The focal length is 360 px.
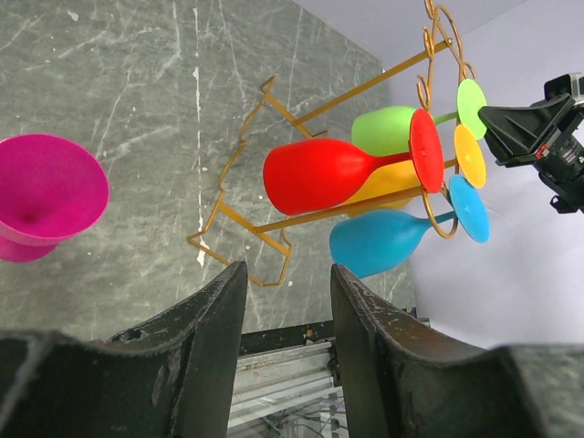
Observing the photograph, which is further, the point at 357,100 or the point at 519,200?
the point at 357,100

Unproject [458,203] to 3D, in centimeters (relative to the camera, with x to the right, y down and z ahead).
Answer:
(16.7, -1.8, 35.5)

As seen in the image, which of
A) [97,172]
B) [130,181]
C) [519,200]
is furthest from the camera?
[519,200]

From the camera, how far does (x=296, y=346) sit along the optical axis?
2.054 feet

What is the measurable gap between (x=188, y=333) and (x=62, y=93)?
0.482 metres

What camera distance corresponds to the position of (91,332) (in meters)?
0.409

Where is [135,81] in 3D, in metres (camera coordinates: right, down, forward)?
(-0.223, -0.200, 0.508)

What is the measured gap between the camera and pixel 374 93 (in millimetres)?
980

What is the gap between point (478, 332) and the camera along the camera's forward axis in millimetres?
829

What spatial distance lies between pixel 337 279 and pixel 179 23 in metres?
0.602

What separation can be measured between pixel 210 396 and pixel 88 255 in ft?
1.295

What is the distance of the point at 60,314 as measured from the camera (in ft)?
1.288

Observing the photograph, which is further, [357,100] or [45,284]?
[357,100]

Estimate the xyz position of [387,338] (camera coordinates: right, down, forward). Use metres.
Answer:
(0.020, 0.024, 0.072)

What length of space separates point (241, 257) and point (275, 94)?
339mm

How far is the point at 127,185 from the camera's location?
471mm

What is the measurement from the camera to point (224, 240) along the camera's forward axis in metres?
0.556

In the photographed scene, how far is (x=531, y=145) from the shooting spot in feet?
1.475

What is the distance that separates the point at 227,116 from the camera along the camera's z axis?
61.0 centimetres

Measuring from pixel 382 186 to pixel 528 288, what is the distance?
1.770 feet

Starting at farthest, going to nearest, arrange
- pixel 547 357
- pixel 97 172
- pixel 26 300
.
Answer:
pixel 26 300 → pixel 97 172 → pixel 547 357

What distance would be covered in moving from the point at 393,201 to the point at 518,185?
0.571 meters

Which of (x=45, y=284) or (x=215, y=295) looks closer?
(x=215, y=295)
